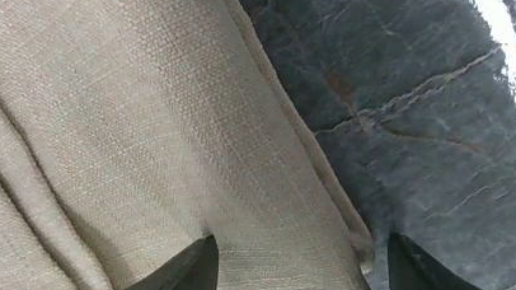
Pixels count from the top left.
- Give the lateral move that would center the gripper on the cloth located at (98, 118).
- left by 5.6 cm
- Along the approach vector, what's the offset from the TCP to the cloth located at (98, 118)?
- 2.2 cm
